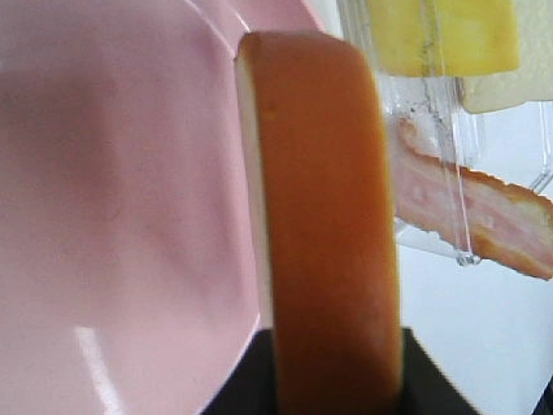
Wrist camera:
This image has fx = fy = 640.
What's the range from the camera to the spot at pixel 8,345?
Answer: ~18.8 centimetres
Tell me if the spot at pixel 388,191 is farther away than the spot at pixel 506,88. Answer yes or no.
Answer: no
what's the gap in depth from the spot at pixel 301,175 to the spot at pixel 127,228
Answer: ~13.0 centimetres
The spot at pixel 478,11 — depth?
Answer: ~25.5 centimetres
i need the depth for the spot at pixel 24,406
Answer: ~19.3 centimetres
